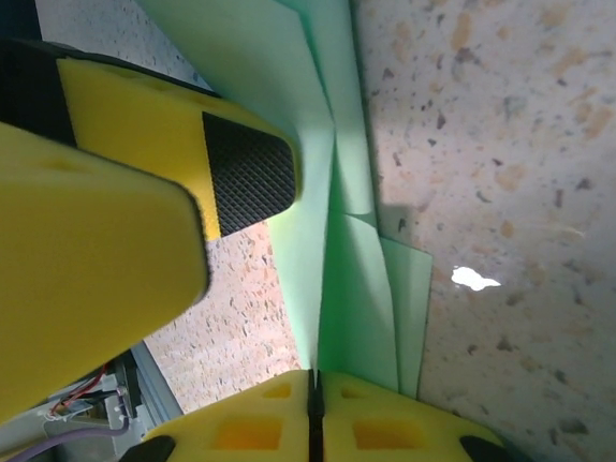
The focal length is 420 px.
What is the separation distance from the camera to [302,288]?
0.330 ft

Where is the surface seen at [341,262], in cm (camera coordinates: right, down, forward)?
(0.7, 0.6, 8.5)

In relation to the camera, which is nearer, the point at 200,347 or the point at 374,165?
the point at 374,165

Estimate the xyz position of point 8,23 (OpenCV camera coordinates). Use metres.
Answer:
(-0.384, -0.267, 0.538)

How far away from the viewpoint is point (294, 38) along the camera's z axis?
0.080 m

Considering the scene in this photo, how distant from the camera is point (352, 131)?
7.6cm

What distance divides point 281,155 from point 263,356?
0.237 ft

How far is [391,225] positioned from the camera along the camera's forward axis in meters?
0.075

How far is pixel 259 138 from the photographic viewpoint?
8.6 cm

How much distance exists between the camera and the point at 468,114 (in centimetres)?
5.9

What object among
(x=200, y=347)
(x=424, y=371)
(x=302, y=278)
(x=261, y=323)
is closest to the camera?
(x=424, y=371)

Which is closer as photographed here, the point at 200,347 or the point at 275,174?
the point at 275,174

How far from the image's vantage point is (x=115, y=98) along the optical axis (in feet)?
0.254

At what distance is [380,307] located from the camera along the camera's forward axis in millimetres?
79

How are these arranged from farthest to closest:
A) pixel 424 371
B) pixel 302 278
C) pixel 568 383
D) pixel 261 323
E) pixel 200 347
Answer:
pixel 200 347
pixel 261 323
pixel 302 278
pixel 424 371
pixel 568 383

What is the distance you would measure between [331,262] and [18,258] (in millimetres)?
59

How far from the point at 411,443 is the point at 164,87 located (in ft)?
0.272

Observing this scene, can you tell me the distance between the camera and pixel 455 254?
65mm

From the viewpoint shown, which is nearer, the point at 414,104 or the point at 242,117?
the point at 414,104

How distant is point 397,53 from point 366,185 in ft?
0.074

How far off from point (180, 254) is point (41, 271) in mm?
14

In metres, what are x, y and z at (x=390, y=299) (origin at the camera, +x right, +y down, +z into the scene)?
(0.015, 0.013, 0.077)
